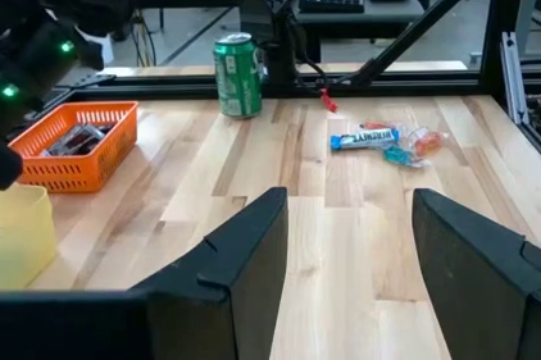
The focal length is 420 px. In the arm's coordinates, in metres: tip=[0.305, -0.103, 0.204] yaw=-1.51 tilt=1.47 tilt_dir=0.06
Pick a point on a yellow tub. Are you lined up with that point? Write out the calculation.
Yellow tub: pixel (7, 263)
Spot straight below the gripper: below the picture
Offset right in the picture ≈ -0.261 m
Offset up in the picture ≈ 0.168 m
Picture right, in the arm's axes = (cos(yaw), sin(yaw)) = (cos(-1.51), sin(-1.51)) = (0.061, -0.998)
Picture up, in the arm's axes = (-sin(yaw), cos(yaw)) = (0.998, 0.061)
Move = offset right · picture right + offset up · picture up = -0.261 · (0.061, -0.998) + 0.168 · (0.998, 0.061) = (0.152, 0.271) m
Goal = tip + move = (0.305, -0.103) + (0.152, 0.271) = (0.457, 0.168) m
Distance to move = √(0.152² + 0.271²) = 0.311 m
Lined up (within 0.02 m)? 0.311 ≥ 0.02, so no
